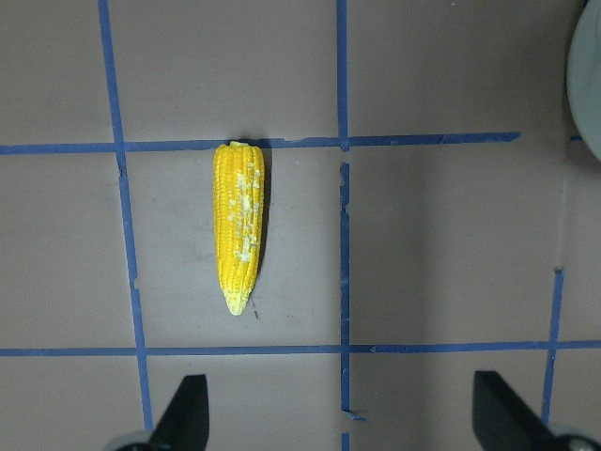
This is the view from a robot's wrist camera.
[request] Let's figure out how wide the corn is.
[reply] 4.6 cm
